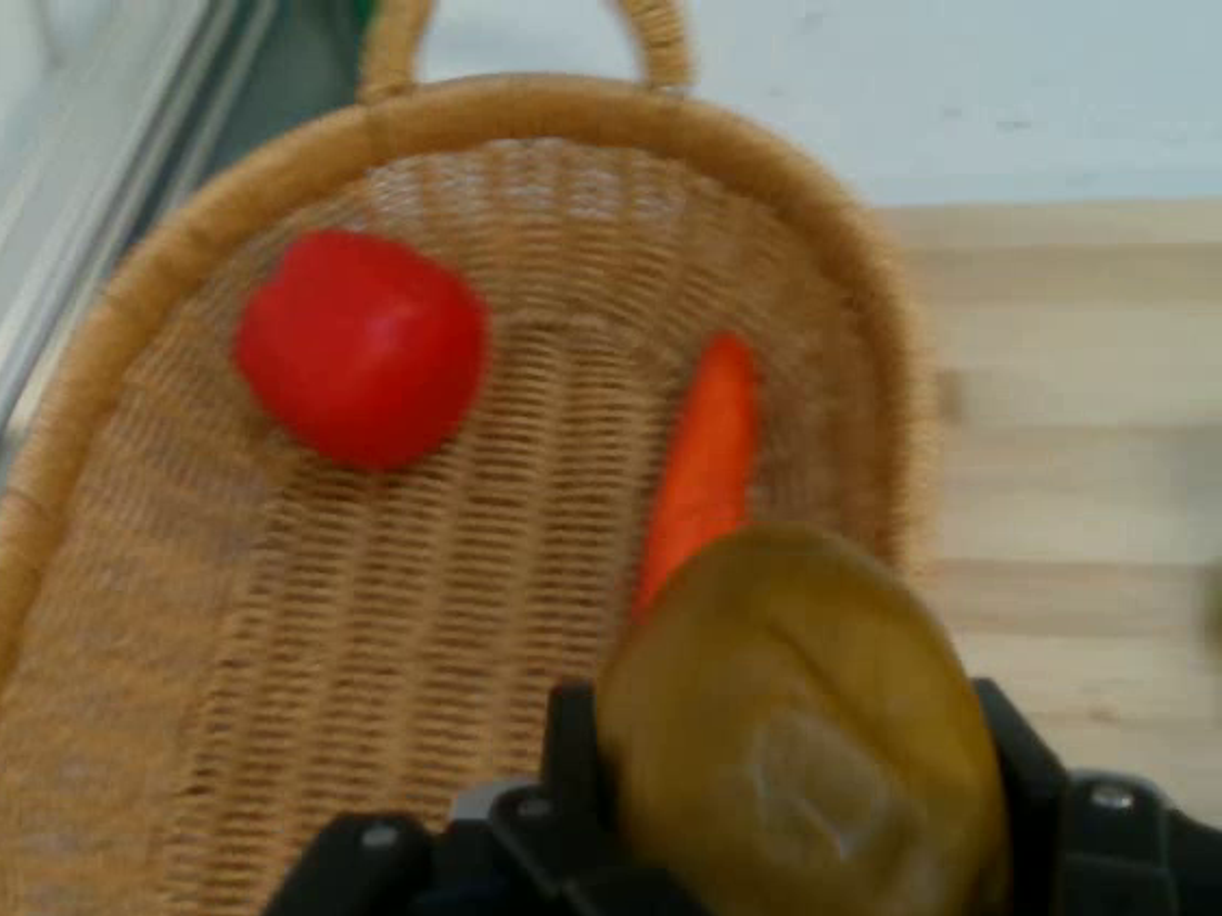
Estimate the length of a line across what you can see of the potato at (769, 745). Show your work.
Actual span ≈ 4.4 cm
Endpoints: (610, 762), (985, 724)
Span in the image = √((985 − 610)² + (762 − 724)²) = 377 px
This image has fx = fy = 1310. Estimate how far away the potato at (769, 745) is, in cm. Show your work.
Depth = focal length × actual span / span in the image = 1310 × 4.4 / 377 = 15.3 cm
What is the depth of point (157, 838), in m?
0.395
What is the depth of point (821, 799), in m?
0.141
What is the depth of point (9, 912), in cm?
36.3
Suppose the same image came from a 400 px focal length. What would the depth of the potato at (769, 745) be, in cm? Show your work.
Depth = focal length × actual span / span in the image = 400 × 4.4 / 377 = 4.7 cm
